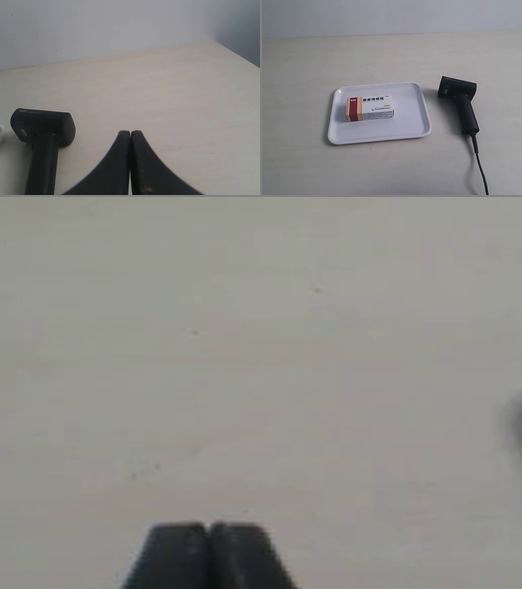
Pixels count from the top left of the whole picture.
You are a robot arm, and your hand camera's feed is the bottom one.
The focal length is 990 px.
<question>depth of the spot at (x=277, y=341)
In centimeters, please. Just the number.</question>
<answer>45.0</answer>
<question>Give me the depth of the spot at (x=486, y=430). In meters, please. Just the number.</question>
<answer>0.409</answer>
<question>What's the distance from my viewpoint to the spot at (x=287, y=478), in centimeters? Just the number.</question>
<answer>38.0</answer>
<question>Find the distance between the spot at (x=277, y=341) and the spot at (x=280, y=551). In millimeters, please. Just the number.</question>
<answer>126</answer>
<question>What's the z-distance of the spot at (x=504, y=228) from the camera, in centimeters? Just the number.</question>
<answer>54.2</answer>
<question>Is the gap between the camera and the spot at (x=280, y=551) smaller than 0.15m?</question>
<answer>No</answer>
